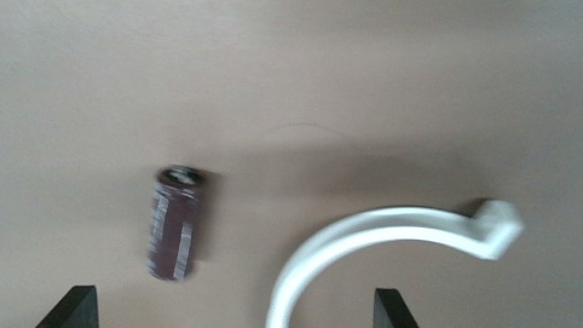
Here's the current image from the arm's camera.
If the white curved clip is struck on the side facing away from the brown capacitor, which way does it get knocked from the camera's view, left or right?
left
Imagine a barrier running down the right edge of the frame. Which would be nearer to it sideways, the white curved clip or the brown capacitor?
the white curved clip
